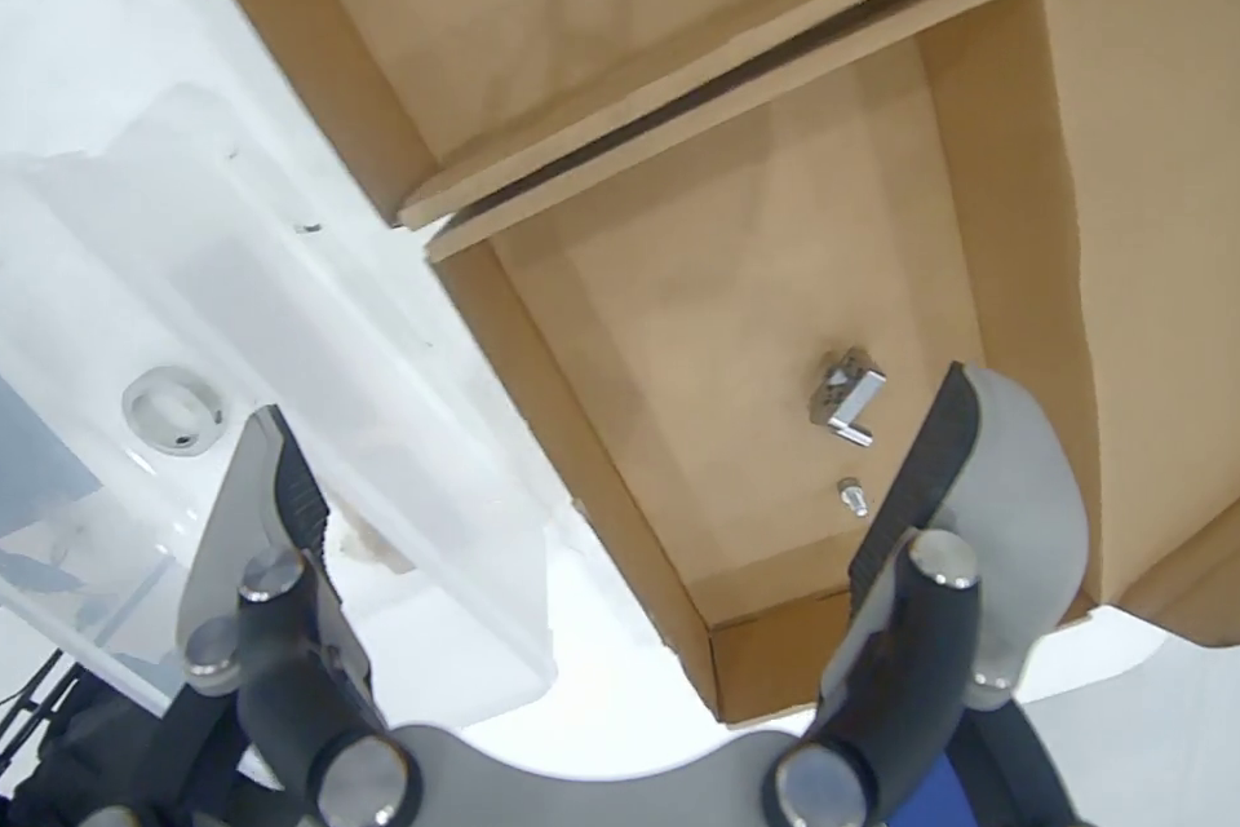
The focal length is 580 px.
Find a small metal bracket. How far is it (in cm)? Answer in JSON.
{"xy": [854, 377], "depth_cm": 30.8}
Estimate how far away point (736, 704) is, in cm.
35.2
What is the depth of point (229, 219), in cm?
28.3
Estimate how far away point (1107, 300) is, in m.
0.232
